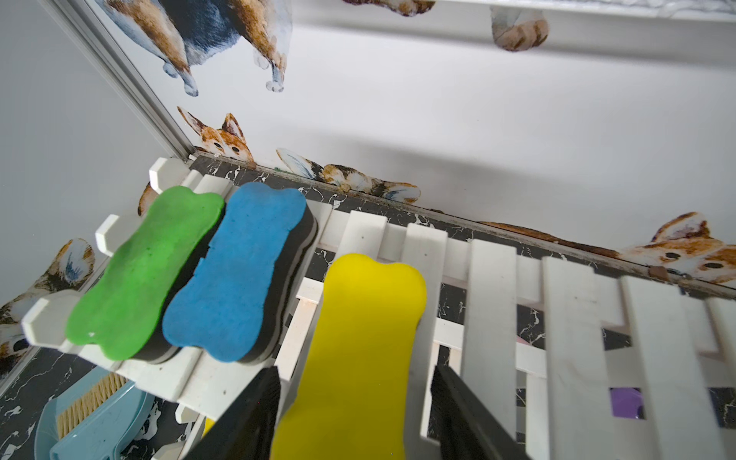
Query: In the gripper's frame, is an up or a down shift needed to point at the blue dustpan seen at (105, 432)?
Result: down
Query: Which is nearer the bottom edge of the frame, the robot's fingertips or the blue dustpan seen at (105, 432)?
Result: the blue dustpan seen at (105, 432)
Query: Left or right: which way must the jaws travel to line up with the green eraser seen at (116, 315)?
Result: left
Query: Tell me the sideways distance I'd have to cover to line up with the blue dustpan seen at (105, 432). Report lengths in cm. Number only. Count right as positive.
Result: -31.7
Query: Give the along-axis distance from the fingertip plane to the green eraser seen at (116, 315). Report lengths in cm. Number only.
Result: 1.1
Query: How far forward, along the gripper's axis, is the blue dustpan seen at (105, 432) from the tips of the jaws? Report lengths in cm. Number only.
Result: 11.9
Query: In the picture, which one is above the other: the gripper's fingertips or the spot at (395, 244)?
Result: the spot at (395, 244)
